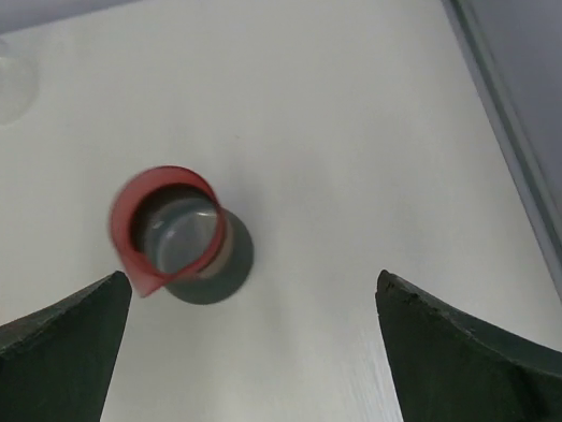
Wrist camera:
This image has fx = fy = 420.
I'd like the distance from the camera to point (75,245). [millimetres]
392 millimetres
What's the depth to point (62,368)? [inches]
3.7 inches
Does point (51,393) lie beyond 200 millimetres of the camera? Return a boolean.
false
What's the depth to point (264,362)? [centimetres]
35.8 centimetres
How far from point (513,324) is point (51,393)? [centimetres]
37.3 centimetres
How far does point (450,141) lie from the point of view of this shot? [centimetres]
41.0 centimetres
